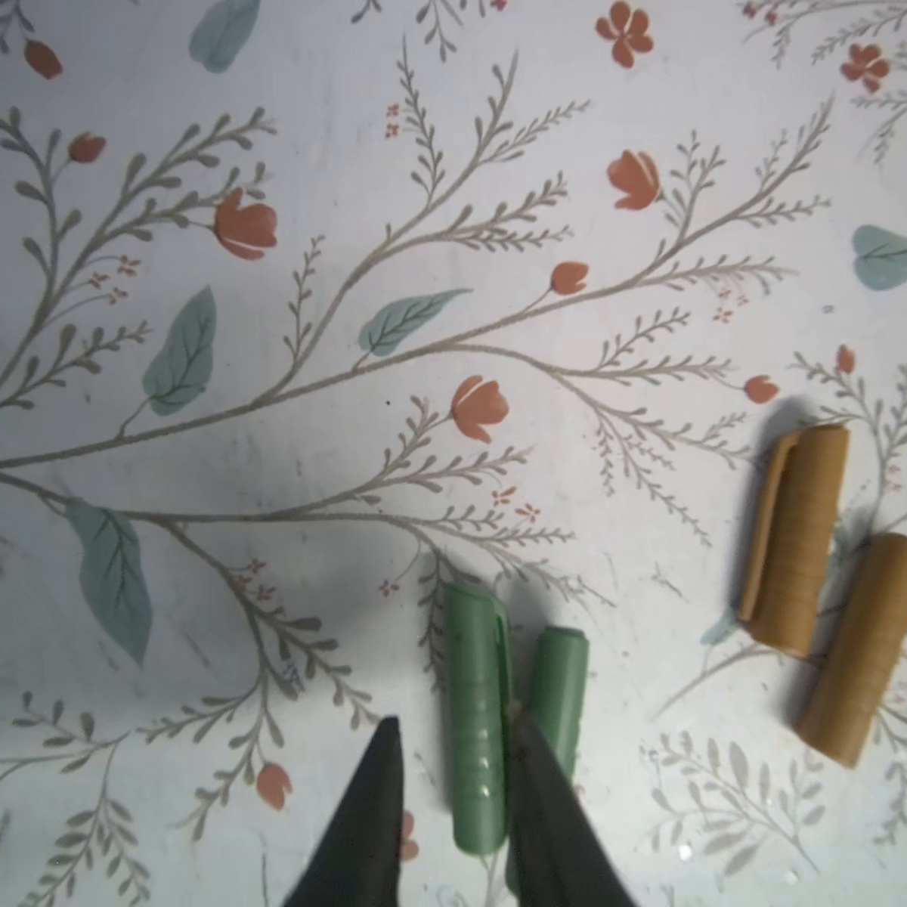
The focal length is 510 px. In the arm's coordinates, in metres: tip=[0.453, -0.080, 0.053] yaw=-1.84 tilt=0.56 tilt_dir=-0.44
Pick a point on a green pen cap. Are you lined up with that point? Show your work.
Green pen cap: pixel (477, 707)
Spot straight below the gripper: (441, 687)
Error right in the image ≈ 0.008 m
Error up in the image ≈ -0.003 m
Image right, in the arm's axes = (cos(yaw), sin(yaw)) = (cos(-1.84), sin(-1.84)) = (-0.266, -0.964)
Image up, in the arm's axes = (-sin(yaw), cos(yaw)) = (0.964, -0.266)
Move = error right × image right + error up × image up = 0.008 × (-0.266, -0.964) + (-0.003) × (0.964, -0.266) = (-0.005, -0.007) m
Goal = tip + move = (0.453, -0.080) + (-0.005, -0.007) = (0.448, -0.087) m
Length of the move = √((-0.005)² + (-0.007)²) = 0.009 m
Lined up (within 0.02 m)? 0.009 < 0.02, so yes
